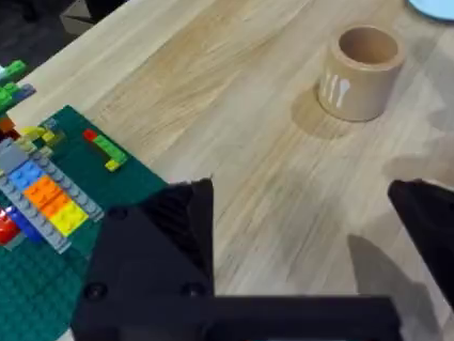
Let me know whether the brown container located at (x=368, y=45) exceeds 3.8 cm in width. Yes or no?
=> yes
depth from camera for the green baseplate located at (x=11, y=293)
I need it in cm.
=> 25.9
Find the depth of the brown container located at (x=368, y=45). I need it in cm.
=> 31.8
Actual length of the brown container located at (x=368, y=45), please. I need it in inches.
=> 3.0
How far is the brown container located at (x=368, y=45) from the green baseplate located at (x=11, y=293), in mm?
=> 324
